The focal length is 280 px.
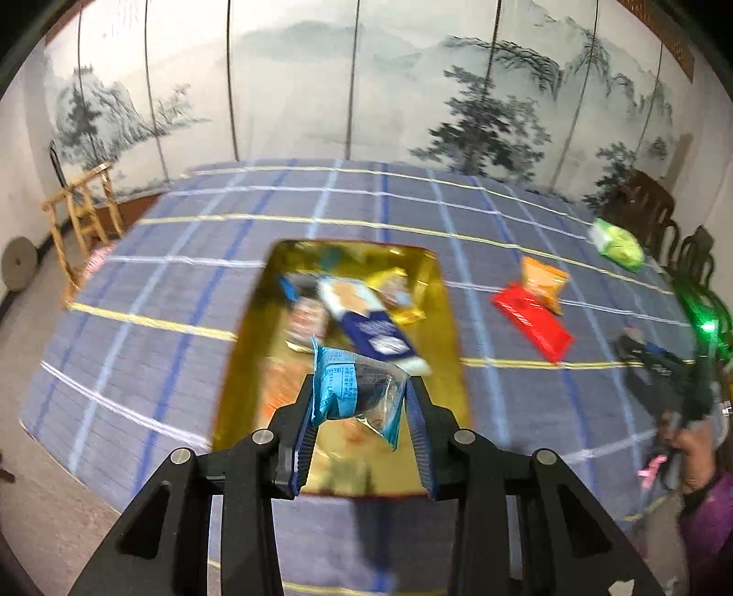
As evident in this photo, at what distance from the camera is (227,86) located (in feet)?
2.510

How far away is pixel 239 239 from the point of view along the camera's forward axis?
36.7cm

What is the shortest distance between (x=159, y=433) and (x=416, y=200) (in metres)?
0.505

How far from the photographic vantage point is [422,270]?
12.18 inches

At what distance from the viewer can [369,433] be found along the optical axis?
8.42 inches

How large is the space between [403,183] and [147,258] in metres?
0.482

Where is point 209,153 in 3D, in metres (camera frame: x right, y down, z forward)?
(-0.712, -0.724, 0.999)

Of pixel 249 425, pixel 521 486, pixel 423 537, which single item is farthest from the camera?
pixel 249 425

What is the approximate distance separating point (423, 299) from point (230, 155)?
1185mm

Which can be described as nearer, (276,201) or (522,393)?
(522,393)

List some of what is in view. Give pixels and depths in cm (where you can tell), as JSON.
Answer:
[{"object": "purple sleeve", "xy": [708, 536]}, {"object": "small blue snack packet", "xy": [356, 390], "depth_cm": 10.4}, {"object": "gold tin", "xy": [446, 330], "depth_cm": 24.4}, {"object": "navy-and-white packet", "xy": [374, 328], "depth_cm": 24.4}, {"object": "yellow wrapper", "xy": [397, 293], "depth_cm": 28.4}]

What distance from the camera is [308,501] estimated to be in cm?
17.4

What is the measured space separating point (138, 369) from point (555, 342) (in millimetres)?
462

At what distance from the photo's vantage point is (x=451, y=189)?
0.529 metres

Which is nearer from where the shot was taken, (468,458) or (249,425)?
(468,458)

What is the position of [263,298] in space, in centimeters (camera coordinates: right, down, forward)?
(-9.9, -1.3, 26.4)

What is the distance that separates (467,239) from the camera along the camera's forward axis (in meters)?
0.405

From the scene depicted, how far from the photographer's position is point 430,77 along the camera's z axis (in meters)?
0.749
